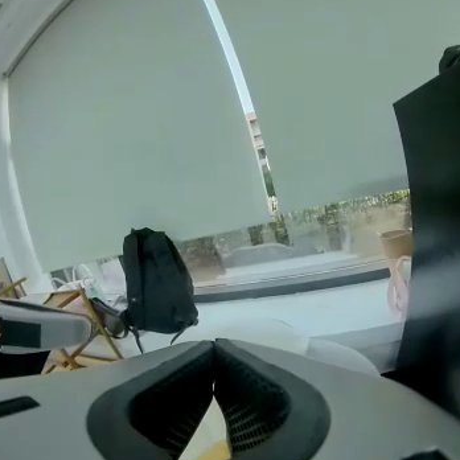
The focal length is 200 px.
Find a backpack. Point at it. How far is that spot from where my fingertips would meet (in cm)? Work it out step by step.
Where the fingertips would meet: at (206, 333), depth ≈ 10.7 cm
Backpack: at (159, 283), depth ≈ 86.6 cm
Ahead = object depth − fingertip depth = 86.6 − 10.7 = 75.9 cm
Right of the fingertips ≈ -25.9 cm
Down from the fingertips ≈ 14.3 cm
Total distance = √(ahead² + right² + down²) = √(75.9² + (-25.9)² + 14.3²) = 81.5 cm
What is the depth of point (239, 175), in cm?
77.8
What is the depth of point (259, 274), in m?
1.06
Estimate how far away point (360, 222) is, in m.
0.97
